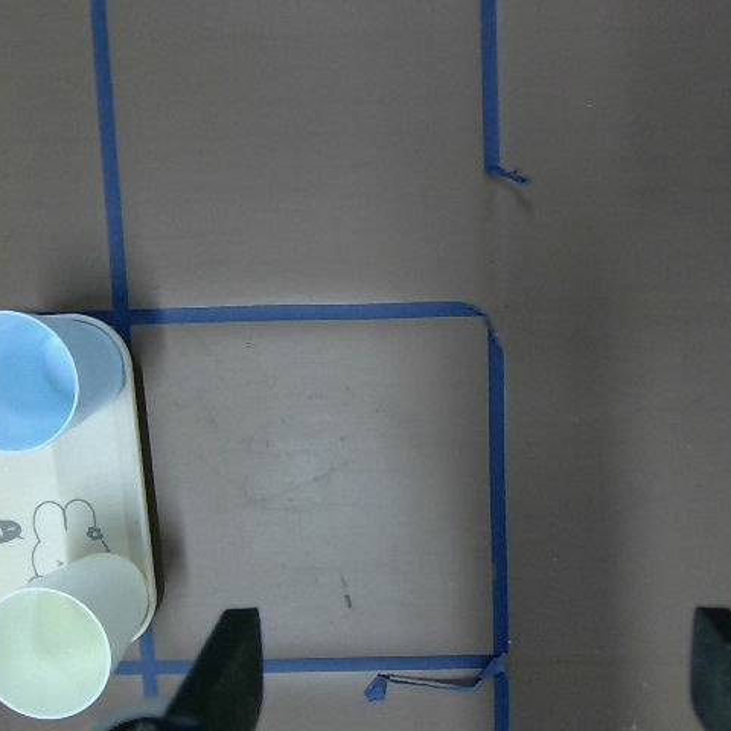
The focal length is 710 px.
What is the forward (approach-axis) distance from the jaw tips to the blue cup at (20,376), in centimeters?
Around 27.7cm.

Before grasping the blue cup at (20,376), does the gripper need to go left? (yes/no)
Yes.

